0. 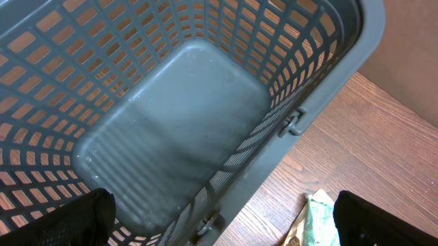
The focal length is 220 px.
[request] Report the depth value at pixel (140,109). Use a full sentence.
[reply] The estimated depth of pixel (140,109) from the camera is 43.8 centimetres.
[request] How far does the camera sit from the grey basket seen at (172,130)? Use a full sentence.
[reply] The camera is separated from the grey basket seen at (172,130) by 42.9 centimetres.
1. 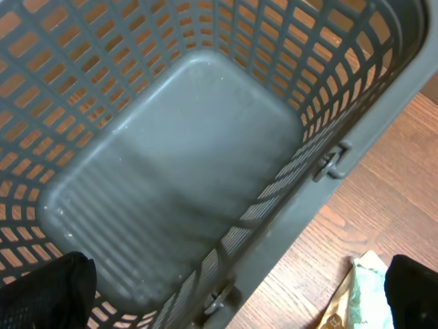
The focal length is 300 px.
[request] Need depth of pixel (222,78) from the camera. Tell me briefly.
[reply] Measured from the camera, pixel (222,78) is 47.1 centimetres away.
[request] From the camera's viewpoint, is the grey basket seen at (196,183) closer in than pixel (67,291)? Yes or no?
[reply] no
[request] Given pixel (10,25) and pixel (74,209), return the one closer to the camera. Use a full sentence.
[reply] Comparing pixel (10,25) with pixel (74,209), the nearer to the camera is pixel (10,25).
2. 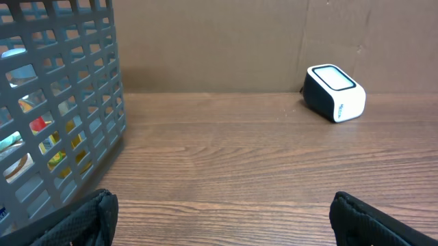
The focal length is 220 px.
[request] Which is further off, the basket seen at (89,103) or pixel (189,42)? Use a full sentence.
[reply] Of the basket seen at (89,103) and pixel (189,42), the more distant from the viewpoint is pixel (189,42).
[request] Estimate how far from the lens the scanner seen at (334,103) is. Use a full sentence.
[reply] The camera depth at the scanner seen at (334,103) is 44.2 centimetres.
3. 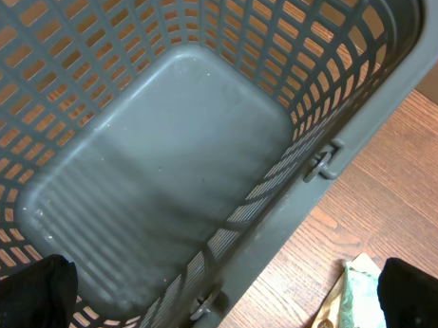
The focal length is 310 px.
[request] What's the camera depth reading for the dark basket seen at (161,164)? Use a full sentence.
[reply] The dark basket seen at (161,164) appears at a camera distance of 43.8 centimetres.
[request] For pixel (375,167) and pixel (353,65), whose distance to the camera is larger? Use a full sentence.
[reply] Between pixel (375,167) and pixel (353,65), the object deeper in the scene is pixel (375,167).
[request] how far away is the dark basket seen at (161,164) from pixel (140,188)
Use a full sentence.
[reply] The distance separating pixel (140,188) and the dark basket seen at (161,164) is roughly 4.6 centimetres.
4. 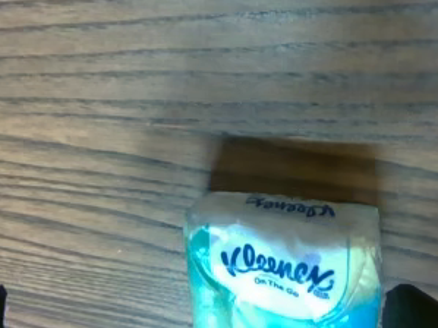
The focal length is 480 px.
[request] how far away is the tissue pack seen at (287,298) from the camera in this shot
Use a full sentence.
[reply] The estimated depth of the tissue pack seen at (287,298) from the camera is 12.7 centimetres.
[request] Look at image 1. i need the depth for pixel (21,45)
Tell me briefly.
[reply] The camera sees pixel (21,45) at a depth of 26.5 centimetres.
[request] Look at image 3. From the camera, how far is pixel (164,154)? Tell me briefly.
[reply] From the lens, pixel (164,154) is about 44.2 centimetres away.
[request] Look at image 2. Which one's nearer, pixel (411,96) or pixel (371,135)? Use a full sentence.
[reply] Looking at pixel (411,96) and pixel (371,135), the camera sits closer to pixel (371,135).
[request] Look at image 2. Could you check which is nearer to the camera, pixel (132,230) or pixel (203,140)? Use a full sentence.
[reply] Of the two, pixel (132,230) and pixel (203,140), the one nearest the camera is pixel (132,230).
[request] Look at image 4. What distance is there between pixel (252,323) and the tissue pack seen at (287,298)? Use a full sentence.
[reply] distance from pixel (252,323) to the tissue pack seen at (287,298) is roughly 1.4 centimetres
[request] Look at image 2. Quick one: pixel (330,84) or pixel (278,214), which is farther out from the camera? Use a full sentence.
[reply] Comparing how far pixel (278,214) and pixel (330,84) are from the camera, the farther is pixel (330,84).
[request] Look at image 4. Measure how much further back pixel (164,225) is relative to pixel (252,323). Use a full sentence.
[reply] Measured from the camera, pixel (164,225) sits behind pixel (252,323) by 2.5 centimetres.
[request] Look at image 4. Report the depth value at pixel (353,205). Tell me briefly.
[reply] Pixel (353,205) sits 13.6 centimetres from the camera.
